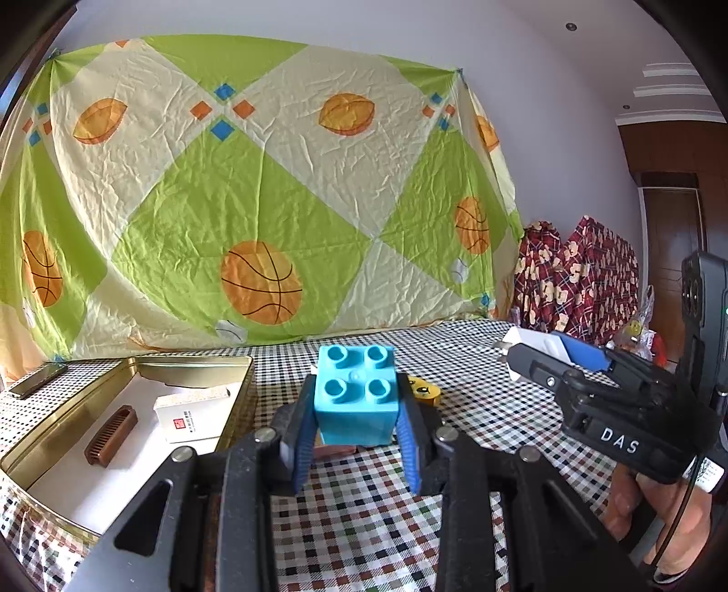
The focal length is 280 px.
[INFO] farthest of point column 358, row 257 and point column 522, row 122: point column 522, row 122
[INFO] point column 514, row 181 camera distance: 29 in
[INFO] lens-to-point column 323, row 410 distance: 4 in
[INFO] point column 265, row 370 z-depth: 17 in
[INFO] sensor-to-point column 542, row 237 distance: 32 in
